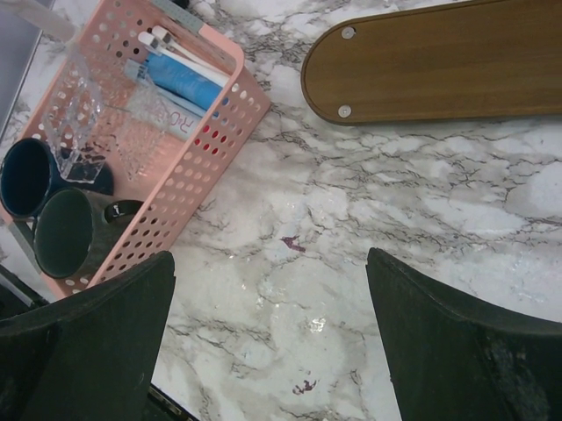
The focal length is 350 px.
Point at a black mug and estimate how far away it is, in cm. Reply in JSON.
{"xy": [81, 224], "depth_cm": 32.9}
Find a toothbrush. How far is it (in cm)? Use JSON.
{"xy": [147, 39], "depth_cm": 40.0}
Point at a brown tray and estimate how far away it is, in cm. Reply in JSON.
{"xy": [483, 57], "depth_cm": 27.1}
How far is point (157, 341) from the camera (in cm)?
12.7
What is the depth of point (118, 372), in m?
0.10
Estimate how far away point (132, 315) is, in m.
0.11
